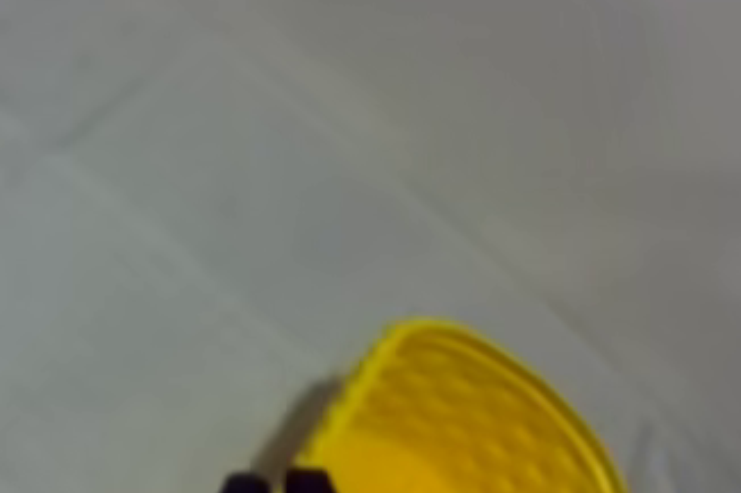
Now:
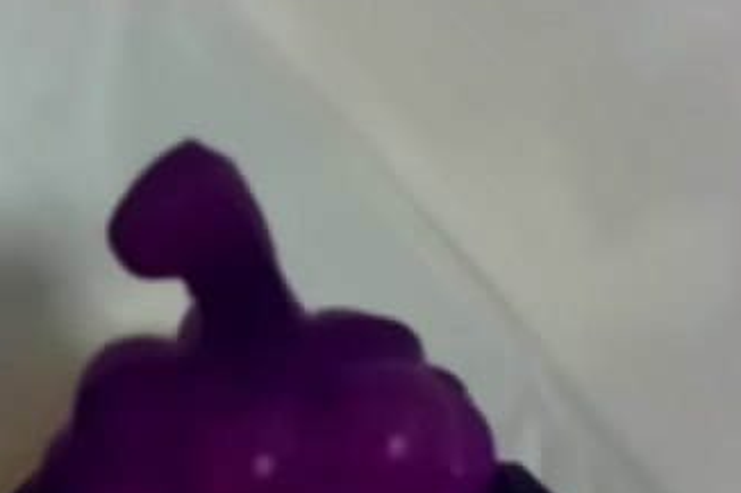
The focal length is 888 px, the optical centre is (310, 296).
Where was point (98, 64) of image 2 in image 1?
[251, 175]
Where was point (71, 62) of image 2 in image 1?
[230, 173]
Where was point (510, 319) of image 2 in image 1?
[611, 361]
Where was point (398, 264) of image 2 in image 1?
[515, 321]
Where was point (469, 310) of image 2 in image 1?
[578, 355]
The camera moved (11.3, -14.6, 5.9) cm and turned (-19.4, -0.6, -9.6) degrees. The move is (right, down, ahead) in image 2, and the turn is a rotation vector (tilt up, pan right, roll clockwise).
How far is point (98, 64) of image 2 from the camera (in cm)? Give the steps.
Same point in image 1: (251, 175)
Lens distortion: too large to triangulate
Estimated depth ~ 46.4 cm
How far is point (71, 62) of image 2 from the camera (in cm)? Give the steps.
Same point in image 1: (230, 173)
Lens distortion: too large to triangulate
Estimated depth ~ 45.6 cm
